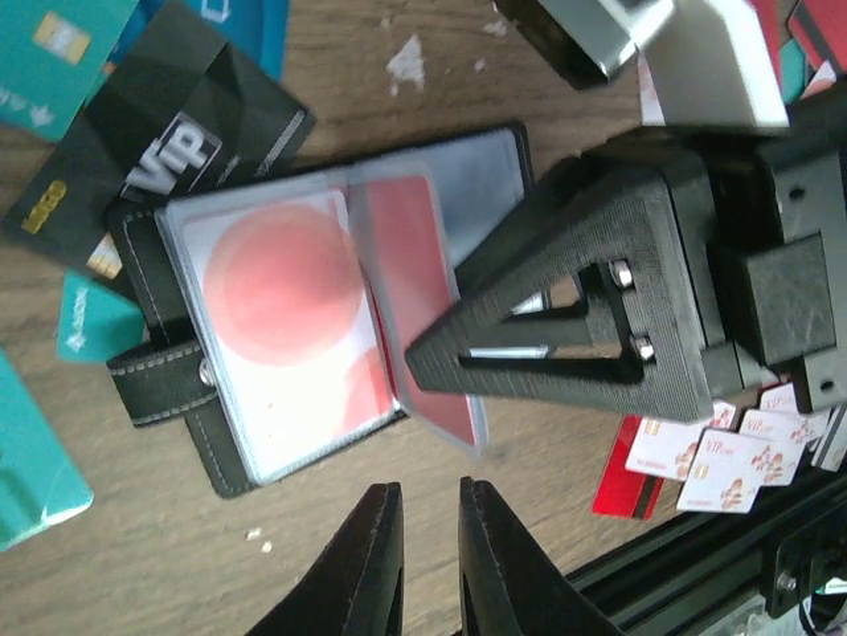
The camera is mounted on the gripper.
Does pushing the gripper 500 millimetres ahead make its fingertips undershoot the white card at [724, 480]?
No
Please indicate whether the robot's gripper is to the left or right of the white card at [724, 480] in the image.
Left
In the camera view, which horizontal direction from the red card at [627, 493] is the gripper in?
Left
